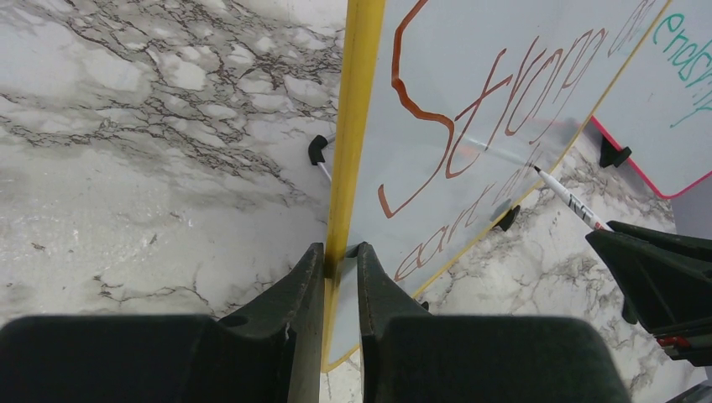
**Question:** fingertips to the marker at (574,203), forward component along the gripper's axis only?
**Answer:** 11.1 cm

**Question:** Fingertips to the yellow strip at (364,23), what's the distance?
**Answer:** 9.4 cm

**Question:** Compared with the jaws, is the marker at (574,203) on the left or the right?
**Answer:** right

